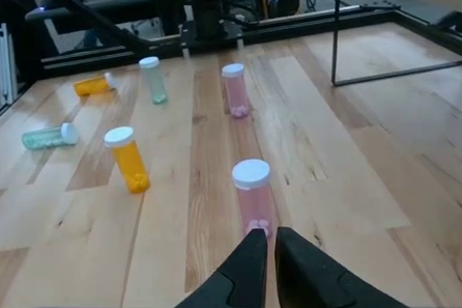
**Question:** Robot, how far are your fingertips from the pink bottle at (250, 173)? No need to be exact.
**Answer:** 12cm.

**Question:** Does the end effector need a leftward or rightward shift to align with the cap at (118, 136)?
**Answer:** Left.

**Question:** Is the cap at (118, 136) beyond where the jaws end up after a 43cm advance along their pointing direction?
**Answer:** No.

